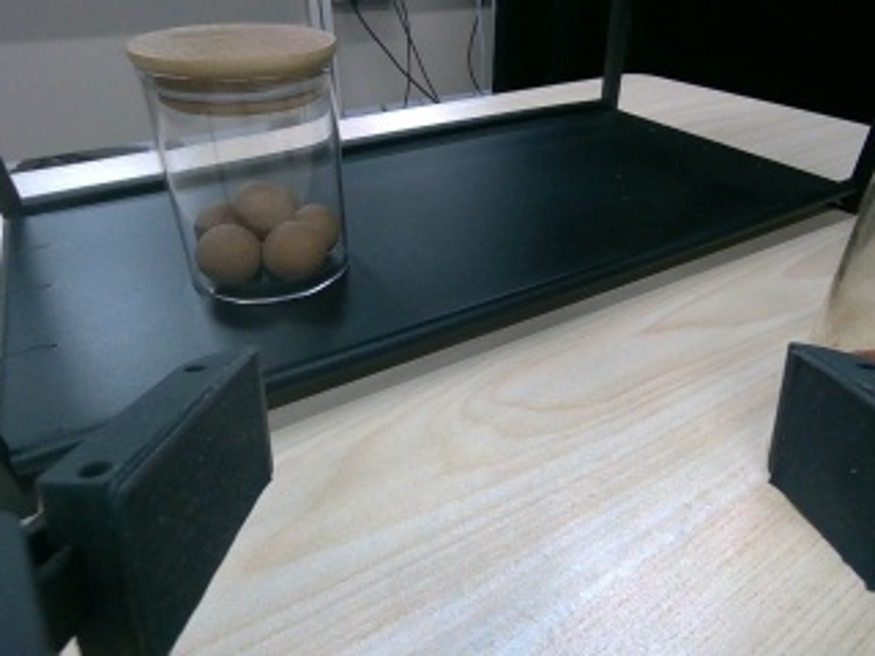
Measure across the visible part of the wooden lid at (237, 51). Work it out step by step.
True size ≈ 6.2 cm
Opposite edges: (127, 51), (332, 51)
Apparent size = 332 - 127 = 205 px
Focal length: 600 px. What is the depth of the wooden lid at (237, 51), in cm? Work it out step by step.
Distance = focal length · true size / apparent size = 600 · 6.2 / 205 = 18.1 cm
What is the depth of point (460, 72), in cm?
176.3
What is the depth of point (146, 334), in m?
0.207
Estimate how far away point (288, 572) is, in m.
0.143
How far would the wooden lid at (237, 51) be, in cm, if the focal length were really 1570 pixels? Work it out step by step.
Distance = focal length · true size / apparent size = 1570 · 6.2 / 205 = 47.5 cm
